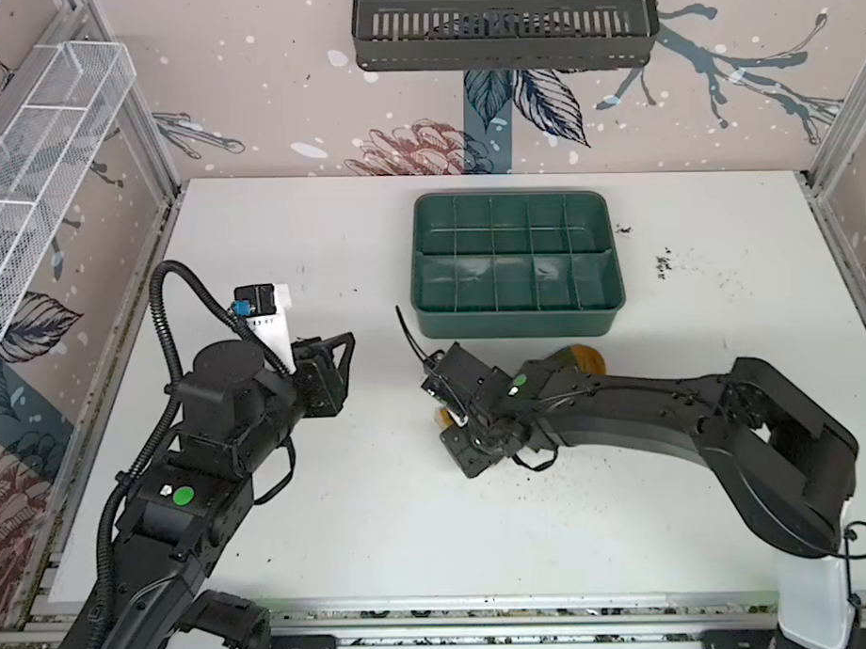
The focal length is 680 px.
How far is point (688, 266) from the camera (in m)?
1.11
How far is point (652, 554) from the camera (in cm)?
82.7
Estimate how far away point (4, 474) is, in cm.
83.7
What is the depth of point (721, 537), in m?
0.84
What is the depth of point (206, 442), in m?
0.56
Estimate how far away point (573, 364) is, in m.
0.97
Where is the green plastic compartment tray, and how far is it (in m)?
(488, 264), 1.088 m
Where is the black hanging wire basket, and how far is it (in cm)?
(406, 19), 95.2 cm
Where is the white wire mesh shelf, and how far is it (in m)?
(4, 190), 0.787 m
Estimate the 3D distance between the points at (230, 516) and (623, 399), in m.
0.33
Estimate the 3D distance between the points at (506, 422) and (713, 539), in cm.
37.8
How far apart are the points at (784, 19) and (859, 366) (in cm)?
52.7
